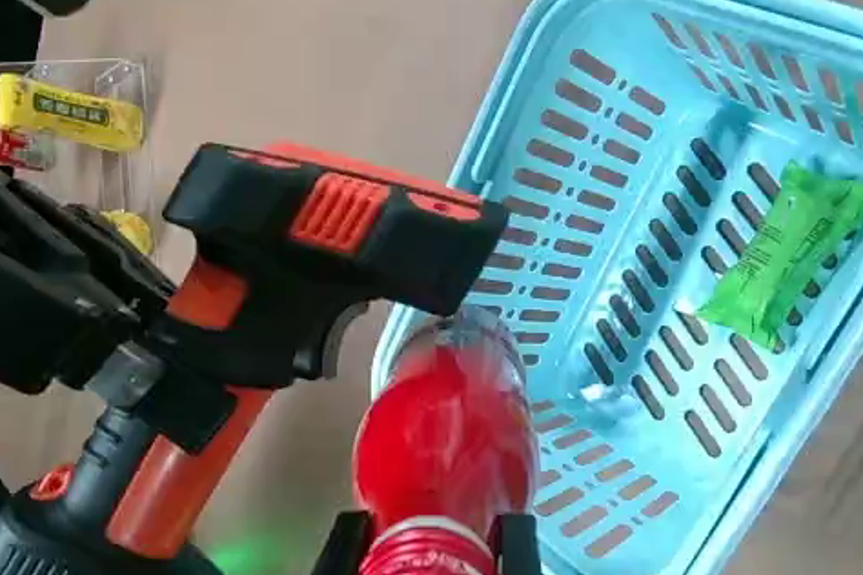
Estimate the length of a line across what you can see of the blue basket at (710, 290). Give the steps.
Real size ≈ 23.3 cm
Endpoints: (467, 135), (846, 377)
Apparent size = √((846 - 467)² + (377 - 135)²) = 450 px
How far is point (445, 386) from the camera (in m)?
0.183
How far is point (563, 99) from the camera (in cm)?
42.2
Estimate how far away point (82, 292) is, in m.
0.228
